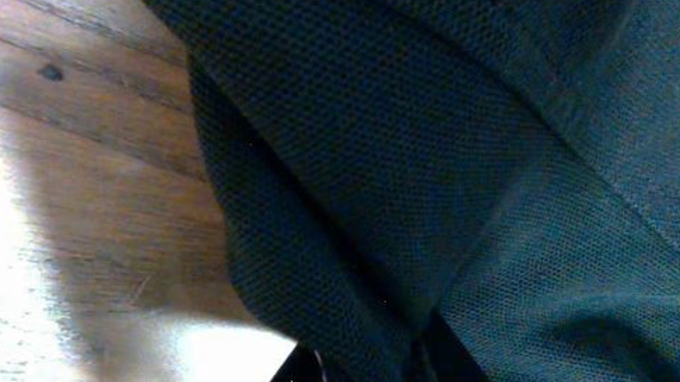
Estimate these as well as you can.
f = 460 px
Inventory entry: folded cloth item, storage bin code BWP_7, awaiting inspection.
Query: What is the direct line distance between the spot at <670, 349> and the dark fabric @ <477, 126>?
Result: 0.103 metres
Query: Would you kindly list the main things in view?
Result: Dark cloth, wooden surface, gripper tips
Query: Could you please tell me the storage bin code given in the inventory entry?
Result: The storage bin code is BWP_7.
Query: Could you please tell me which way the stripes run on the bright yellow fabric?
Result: The fabric is actually a dark blue-green, and it has no visible stripes.
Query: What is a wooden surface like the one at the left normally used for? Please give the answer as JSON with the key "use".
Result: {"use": "supporting things placed on it"}
